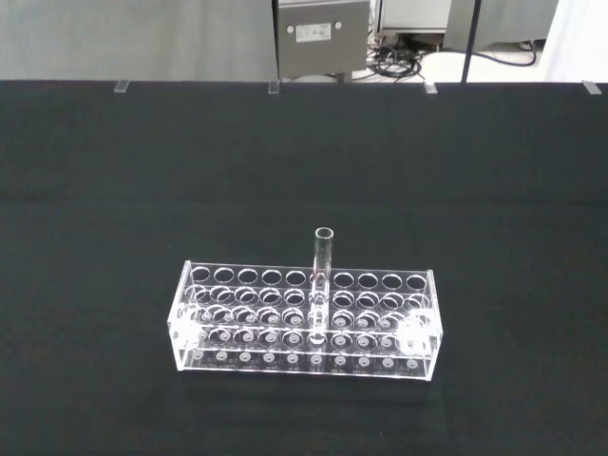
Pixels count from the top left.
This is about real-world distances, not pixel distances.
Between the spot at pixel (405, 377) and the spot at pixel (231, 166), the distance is 0.41 meters.
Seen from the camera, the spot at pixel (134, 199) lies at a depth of 0.77 meters.
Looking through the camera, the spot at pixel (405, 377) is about 0.57 meters away.
